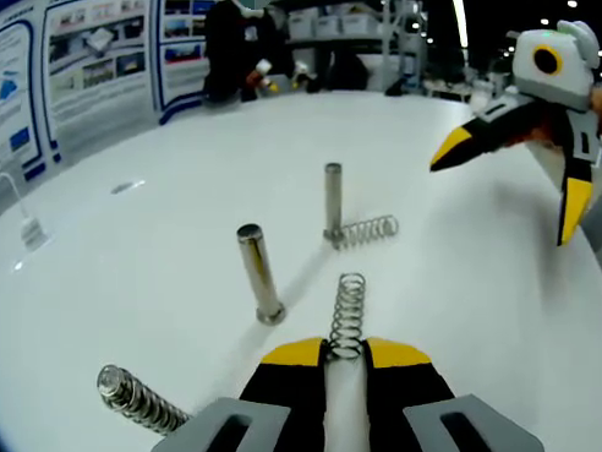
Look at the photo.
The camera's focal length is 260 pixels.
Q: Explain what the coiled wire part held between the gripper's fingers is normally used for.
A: It is normally used to store energy when compressed and push back against a load.
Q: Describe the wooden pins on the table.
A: The pins on the table are not wooden; they look like shiny metal.
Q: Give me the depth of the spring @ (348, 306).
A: 140 mm.
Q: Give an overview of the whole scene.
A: A gripper with yellow-and-black fingers holds a coil spring over a white tabletop where metal pins and other springs are lying or standing. Another robot gripper with pointed yellow tips is on the right. Posters, shelves and dark figures can be seen in the background.
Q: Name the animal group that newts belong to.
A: Amphibians
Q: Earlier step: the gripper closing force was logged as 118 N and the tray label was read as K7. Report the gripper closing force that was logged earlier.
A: The logged gripper closing force was 118 N.
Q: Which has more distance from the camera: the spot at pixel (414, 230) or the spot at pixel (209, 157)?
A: The spot at pixel (209, 157).
